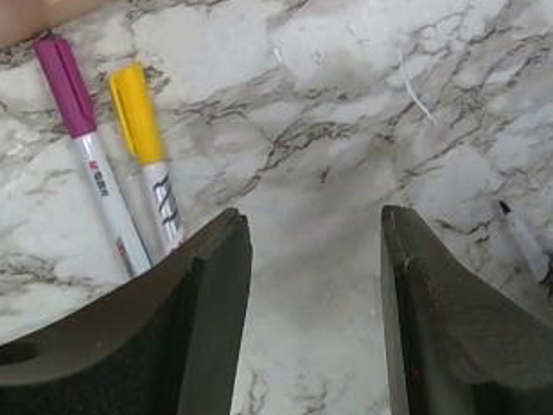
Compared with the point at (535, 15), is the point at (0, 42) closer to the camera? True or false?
true
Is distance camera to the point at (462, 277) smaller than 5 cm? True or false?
false
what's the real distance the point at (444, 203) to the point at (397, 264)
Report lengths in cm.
22.4
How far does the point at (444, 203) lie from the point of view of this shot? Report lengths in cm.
32.8
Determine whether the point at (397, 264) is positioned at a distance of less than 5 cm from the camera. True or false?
false
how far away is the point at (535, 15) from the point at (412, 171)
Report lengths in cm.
10.1
